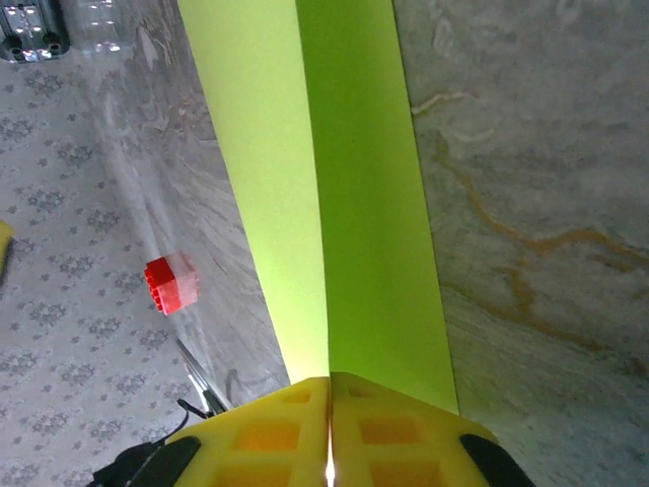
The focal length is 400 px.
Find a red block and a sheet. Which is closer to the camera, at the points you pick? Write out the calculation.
Red block: pixel (169, 283), depth ≈ 40.3 cm
Sheet: pixel (355, 203), depth ≈ 7.9 cm
Depths: 7.9 < 40.3
Answer: sheet
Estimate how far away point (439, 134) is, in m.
0.065
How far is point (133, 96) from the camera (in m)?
0.250
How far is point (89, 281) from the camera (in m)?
0.659
